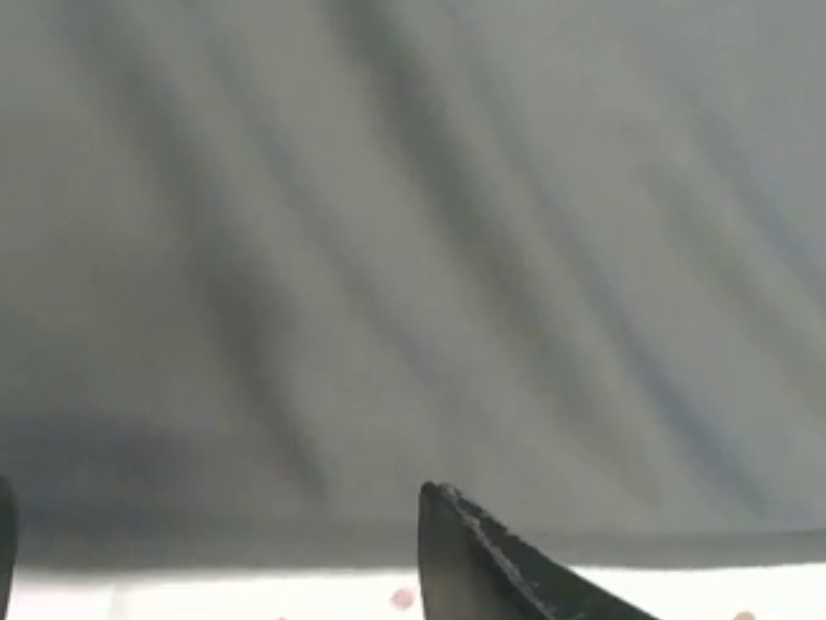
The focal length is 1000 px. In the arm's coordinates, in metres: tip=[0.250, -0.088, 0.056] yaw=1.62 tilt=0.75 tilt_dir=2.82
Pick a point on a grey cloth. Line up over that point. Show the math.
Grey cloth: pixel (289, 121)
Where the gripper would land: (143, 428)
Offset right in the image ≈ 0.029 m
Offset up in the image ≈ 0.059 m
Image right, in the arm's axes = (cos(yaw), sin(yaw)) = (cos(1.62), sin(1.62)) = (-0.049, 0.999)
Image up, in the arm's axes = (-sin(yaw), cos(yaw)) = (-0.999, -0.049)
Move = offset right × image right + offset up × image up = 0.029 × (-0.049, 0.999) + 0.059 × (-0.999, -0.049) = (-0.060, 0.026) m
New position = tip + move = (0.250, -0.088) + (-0.060, 0.026) = (0.190, -0.062) m
Length of the move = √((-0.060)² + 0.026²) = 0.065 m
Lined up before the move (within 0.02 m)? 0.065 ≥ 0.02, so no
